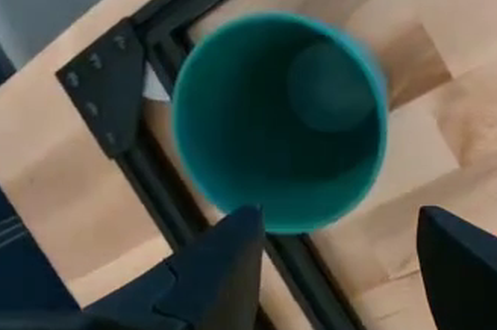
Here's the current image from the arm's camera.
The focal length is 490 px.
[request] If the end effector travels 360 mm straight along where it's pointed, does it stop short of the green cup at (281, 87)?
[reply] no
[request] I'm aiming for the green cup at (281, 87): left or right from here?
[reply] left
